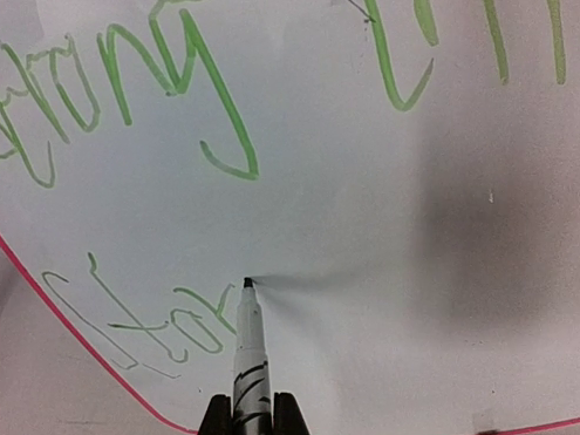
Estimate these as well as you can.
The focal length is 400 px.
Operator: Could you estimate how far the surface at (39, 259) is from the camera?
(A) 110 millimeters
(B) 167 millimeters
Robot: B
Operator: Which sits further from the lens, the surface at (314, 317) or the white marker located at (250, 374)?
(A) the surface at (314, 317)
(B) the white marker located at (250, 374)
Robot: A
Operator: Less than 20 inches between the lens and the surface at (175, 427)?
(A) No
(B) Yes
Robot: B
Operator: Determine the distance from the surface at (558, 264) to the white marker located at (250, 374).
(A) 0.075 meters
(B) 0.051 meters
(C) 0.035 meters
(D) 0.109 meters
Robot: D
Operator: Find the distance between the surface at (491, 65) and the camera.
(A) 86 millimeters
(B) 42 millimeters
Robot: A
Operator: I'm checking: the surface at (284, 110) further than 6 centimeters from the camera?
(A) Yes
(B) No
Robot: A
